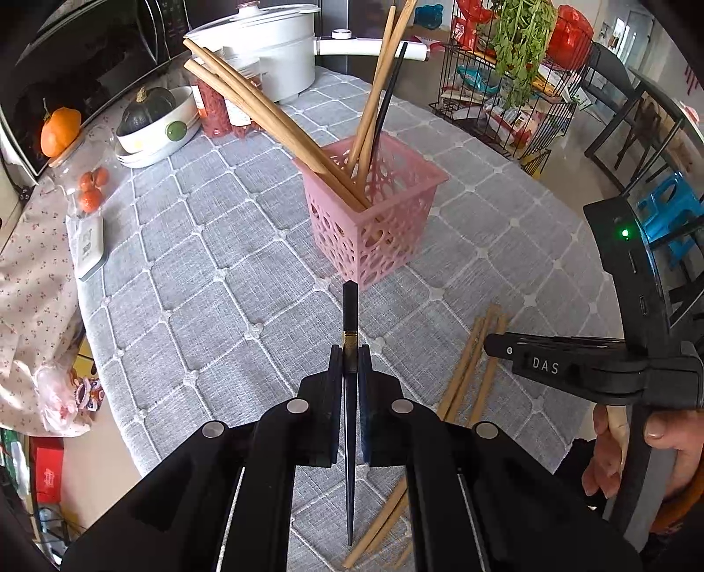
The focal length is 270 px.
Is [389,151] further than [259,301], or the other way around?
[259,301]

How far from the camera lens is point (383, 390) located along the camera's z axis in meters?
0.085

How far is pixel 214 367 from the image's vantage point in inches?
7.84

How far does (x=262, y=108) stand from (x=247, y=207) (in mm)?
161

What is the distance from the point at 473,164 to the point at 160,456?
1.592 feet

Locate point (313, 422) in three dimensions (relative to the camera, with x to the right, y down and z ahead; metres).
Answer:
(-0.011, 0.041, 0.074)

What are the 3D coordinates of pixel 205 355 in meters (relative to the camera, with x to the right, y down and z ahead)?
(-0.125, 0.058, 0.203)

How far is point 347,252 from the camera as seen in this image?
0.623ft

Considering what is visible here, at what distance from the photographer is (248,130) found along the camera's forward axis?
0.331 metres

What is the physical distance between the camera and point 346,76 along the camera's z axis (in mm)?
436

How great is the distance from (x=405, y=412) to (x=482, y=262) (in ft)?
0.709

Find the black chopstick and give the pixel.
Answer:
(350, 335)

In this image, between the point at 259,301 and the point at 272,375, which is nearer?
the point at 272,375

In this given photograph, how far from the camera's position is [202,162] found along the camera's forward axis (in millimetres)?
314

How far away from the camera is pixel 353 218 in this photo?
14.4cm

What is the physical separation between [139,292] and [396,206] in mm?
268

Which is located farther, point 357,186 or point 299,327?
point 299,327

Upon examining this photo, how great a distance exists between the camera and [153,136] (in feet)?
0.876

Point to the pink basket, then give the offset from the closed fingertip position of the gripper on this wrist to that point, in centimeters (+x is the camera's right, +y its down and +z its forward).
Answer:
[374, 220], offset (1.4, -7.4, 2.4)
